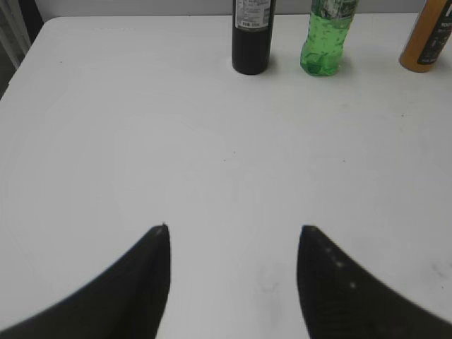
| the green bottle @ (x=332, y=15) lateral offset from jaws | 135 mm right |
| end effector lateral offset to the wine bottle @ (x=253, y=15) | 31 mm right |
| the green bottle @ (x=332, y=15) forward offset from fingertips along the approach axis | 400 mm |
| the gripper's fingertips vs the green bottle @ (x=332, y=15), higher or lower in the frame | lower |
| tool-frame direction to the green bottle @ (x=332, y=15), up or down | up |
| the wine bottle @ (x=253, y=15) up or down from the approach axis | up |
